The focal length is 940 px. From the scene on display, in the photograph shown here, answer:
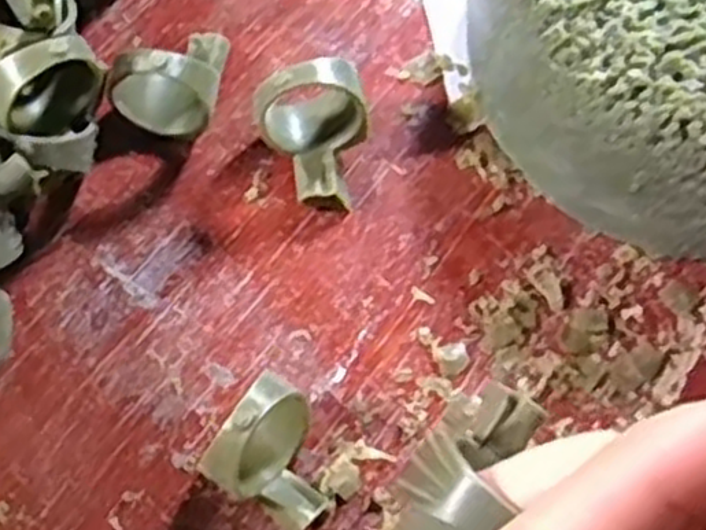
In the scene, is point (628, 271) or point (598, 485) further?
point (628, 271)

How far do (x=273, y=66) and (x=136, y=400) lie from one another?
0.301 ft

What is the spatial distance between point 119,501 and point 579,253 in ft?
0.395

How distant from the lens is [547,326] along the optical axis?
0.732ft

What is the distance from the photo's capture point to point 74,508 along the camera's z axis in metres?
0.203

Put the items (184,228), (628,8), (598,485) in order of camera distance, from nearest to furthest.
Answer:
(598,485)
(628,8)
(184,228)

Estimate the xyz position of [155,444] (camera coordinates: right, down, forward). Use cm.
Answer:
(-4.4, 4.0, 20.8)

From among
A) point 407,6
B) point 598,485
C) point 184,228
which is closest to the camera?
point 598,485

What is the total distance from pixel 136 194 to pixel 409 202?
6.6 centimetres

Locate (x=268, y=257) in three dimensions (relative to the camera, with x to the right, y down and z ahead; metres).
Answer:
(-0.020, -0.002, 0.224)

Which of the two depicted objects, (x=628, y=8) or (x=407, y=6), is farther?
(x=407, y=6)

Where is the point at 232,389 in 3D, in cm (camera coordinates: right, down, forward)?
(-2.7, 2.8, 21.3)

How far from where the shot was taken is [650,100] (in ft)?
0.647

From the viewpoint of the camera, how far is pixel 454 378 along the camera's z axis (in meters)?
0.218

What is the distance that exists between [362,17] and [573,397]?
10.8 cm

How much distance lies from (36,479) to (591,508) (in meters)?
0.125

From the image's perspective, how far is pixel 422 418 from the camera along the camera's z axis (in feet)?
0.702

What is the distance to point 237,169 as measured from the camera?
9.09 inches

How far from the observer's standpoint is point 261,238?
0.225 metres

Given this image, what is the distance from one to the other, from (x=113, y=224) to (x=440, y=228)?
0.079 meters

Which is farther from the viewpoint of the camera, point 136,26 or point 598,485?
point 136,26

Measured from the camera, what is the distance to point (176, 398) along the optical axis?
21.2 cm

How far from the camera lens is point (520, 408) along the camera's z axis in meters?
0.175
